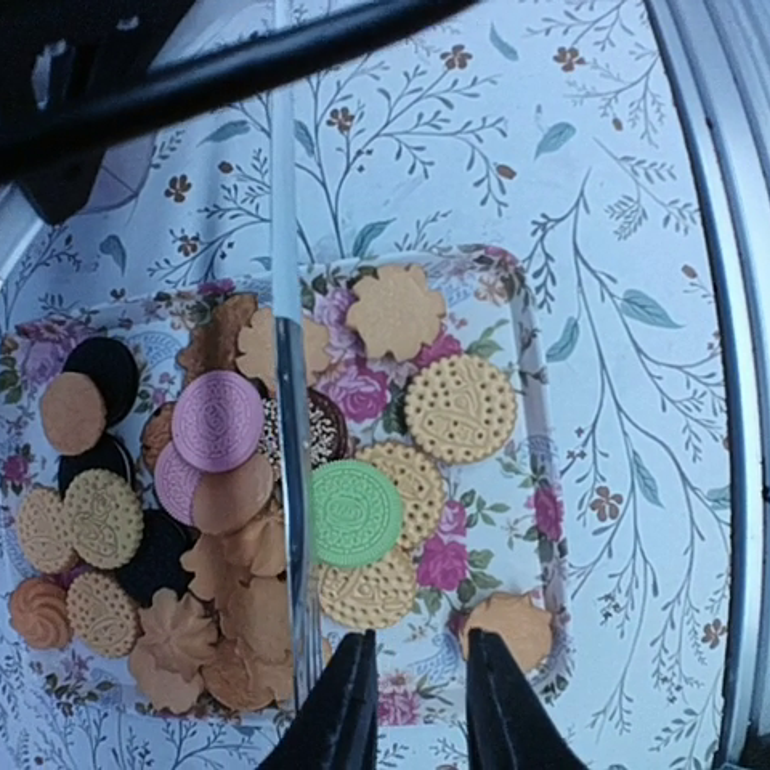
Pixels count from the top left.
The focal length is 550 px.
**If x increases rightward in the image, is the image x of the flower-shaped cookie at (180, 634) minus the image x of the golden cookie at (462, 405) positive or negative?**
negative

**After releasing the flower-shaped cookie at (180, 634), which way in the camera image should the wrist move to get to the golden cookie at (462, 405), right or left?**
right

